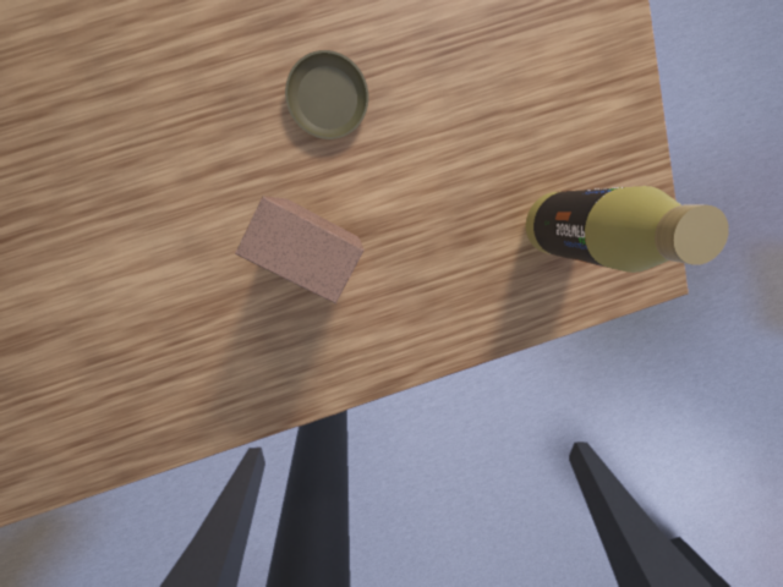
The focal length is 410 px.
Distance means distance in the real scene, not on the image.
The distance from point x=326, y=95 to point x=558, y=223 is 195 millimetres.
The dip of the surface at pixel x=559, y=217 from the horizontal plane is 90 deg.
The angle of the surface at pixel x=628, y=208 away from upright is 24 deg.
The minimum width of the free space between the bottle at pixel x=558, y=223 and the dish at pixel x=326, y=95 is 154 millimetres.
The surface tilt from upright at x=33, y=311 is 90 deg.
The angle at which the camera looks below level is 76 deg.
